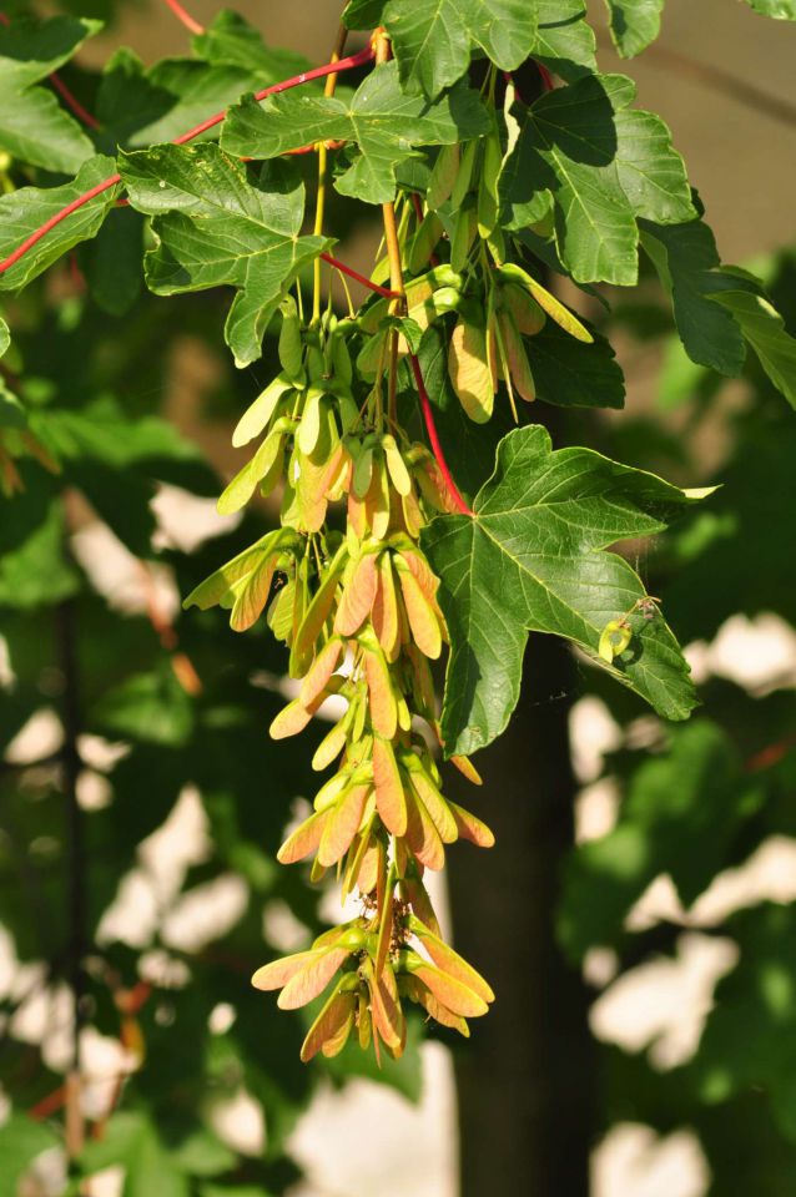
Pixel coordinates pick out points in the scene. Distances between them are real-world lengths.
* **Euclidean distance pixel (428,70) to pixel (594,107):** 6.0 cm
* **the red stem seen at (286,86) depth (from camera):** 62.3 cm
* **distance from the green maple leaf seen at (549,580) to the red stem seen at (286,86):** 16.1 cm
